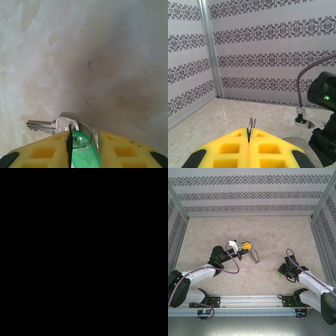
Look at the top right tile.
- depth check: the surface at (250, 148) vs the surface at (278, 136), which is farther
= surface at (278, 136)
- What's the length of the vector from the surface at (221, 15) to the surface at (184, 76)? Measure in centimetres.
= 37.2
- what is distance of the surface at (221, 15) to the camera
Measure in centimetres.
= 72.6
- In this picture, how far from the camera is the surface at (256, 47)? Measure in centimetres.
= 71.1
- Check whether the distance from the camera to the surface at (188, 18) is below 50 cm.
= No.
